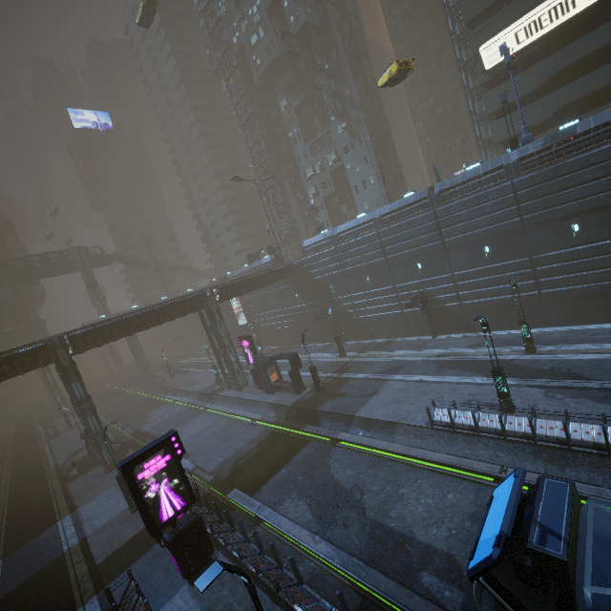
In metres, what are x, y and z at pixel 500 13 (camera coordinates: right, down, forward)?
(18.48, -27.61, 28.92)

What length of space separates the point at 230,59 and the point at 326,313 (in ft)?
161

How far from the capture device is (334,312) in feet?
127

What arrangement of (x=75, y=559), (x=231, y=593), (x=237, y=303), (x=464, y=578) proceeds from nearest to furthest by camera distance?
(x=464, y=578) < (x=231, y=593) < (x=75, y=559) < (x=237, y=303)

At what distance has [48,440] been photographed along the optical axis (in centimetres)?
4122

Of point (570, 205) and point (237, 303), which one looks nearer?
point (570, 205)

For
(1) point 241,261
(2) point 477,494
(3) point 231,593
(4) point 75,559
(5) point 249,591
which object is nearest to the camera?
(5) point 249,591

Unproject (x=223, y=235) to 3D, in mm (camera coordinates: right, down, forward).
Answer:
(-20156, -17327, 75438)

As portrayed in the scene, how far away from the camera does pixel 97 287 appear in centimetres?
6500

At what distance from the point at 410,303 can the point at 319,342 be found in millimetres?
18168

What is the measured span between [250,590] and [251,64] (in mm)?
62306

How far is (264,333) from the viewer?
51.5 m

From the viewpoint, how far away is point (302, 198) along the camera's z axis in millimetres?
55312

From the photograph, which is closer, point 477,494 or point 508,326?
point 477,494

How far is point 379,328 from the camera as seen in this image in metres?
35.8

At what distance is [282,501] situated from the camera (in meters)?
17.2

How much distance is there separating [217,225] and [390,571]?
75192 millimetres

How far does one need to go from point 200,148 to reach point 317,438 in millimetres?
71498

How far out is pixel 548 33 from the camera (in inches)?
1062

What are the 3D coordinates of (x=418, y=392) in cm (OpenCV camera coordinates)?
(795, 614, 2147)

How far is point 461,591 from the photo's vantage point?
33.8ft

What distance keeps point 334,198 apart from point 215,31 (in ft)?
128

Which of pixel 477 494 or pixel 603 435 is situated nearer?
pixel 603 435
